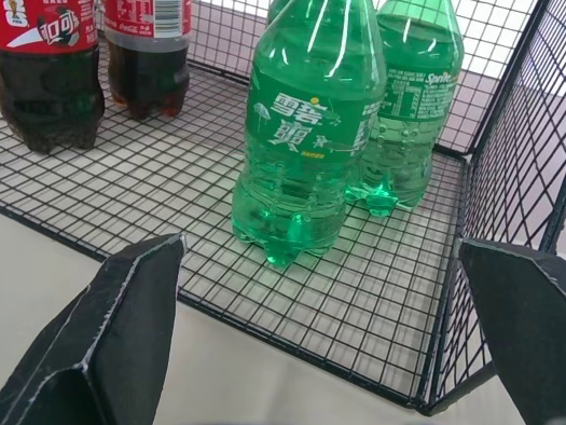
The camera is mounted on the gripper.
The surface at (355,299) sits 22 cm from the camera.
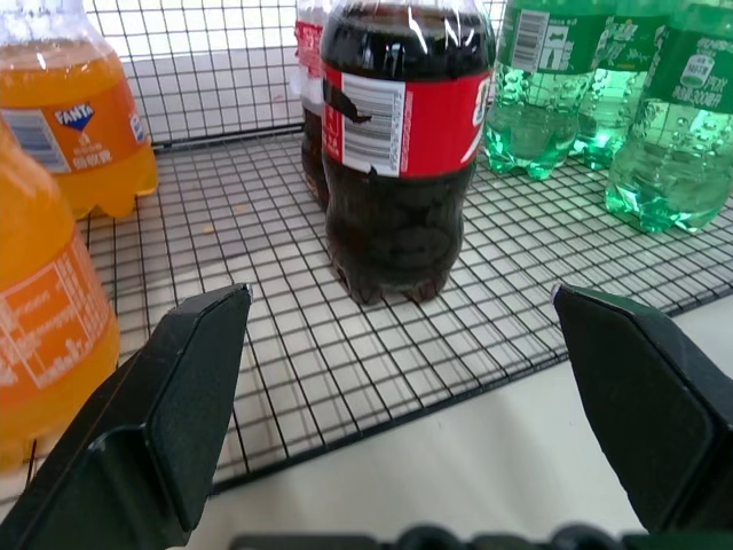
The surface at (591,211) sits 31 cm from the camera.
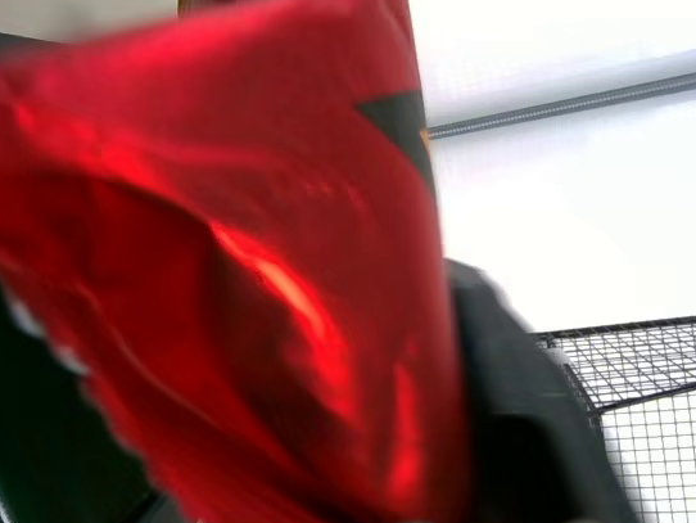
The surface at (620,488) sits 6 cm from the camera.
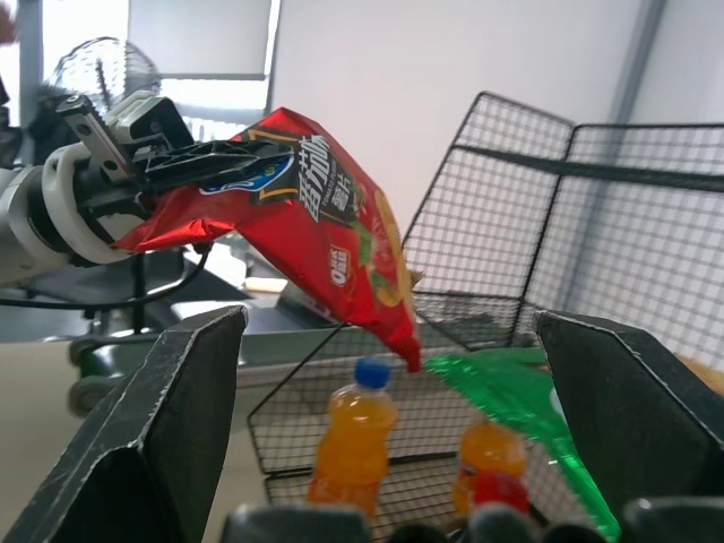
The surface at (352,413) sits 35 cm from the camera.
